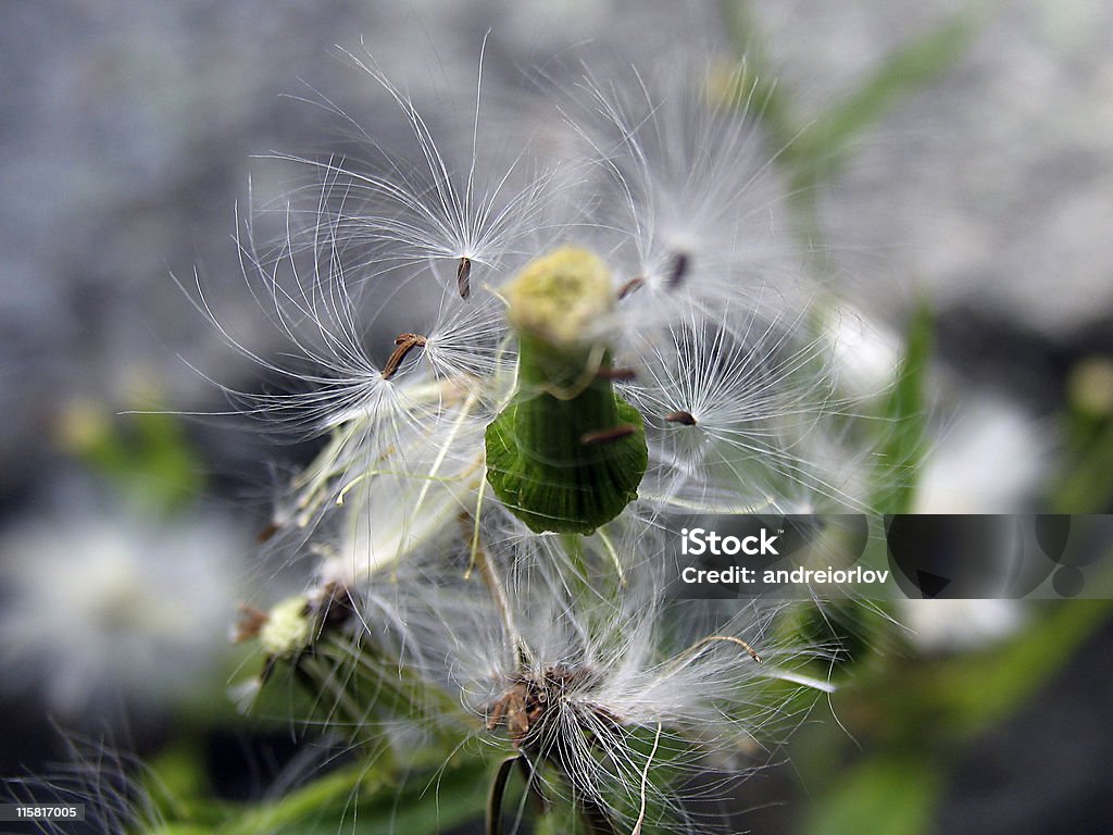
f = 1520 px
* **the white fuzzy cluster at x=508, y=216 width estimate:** 1.9 cm.
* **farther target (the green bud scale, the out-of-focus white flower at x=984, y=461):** The out-of-focus white flower.
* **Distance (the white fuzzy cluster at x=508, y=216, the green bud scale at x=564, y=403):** 1.0 cm.
